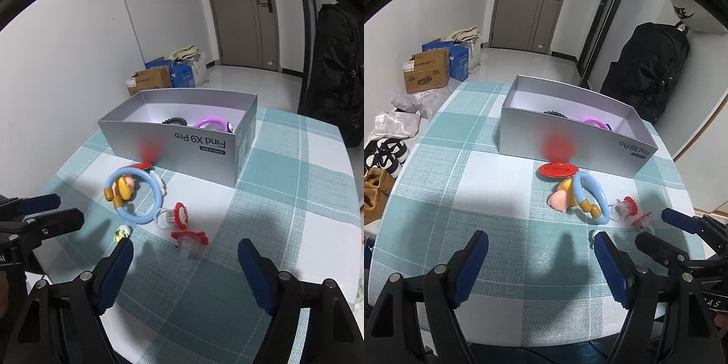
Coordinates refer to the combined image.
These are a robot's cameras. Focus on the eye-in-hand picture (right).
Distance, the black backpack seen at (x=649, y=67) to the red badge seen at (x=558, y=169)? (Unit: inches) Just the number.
18.0

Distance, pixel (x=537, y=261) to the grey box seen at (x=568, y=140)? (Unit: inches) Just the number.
4.7

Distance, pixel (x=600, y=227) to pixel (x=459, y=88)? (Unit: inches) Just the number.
12.8

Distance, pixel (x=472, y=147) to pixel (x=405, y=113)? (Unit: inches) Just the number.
33.8

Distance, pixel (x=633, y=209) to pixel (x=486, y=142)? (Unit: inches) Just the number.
7.3

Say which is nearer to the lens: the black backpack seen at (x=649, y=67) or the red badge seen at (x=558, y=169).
red badge

